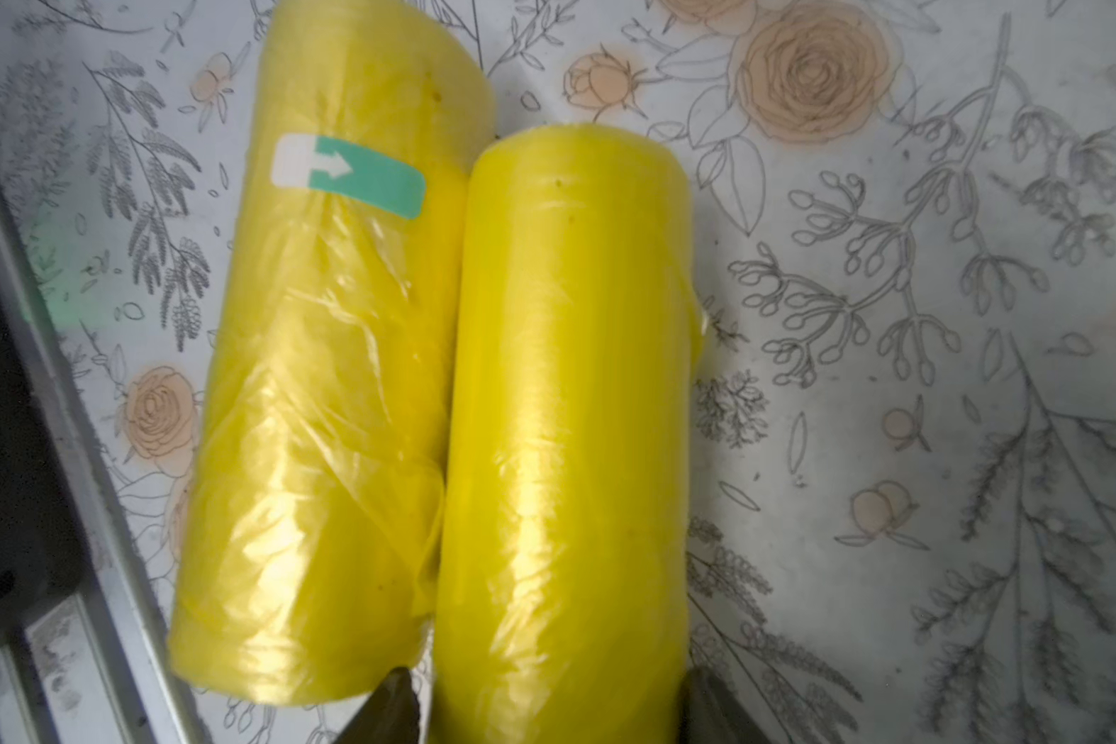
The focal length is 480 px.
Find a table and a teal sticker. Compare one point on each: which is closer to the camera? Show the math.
Table: pixel (981, 215), depth ≈ 11.5 cm
Teal sticker: pixel (354, 177), depth ≈ 9.2 cm
Comparison: 9.2 < 11.5
Answer: teal sticker
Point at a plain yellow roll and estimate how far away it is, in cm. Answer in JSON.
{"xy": [567, 437], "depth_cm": 8.1}
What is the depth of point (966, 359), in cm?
11.2
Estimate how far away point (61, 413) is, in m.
0.156
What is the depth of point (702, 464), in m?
0.120
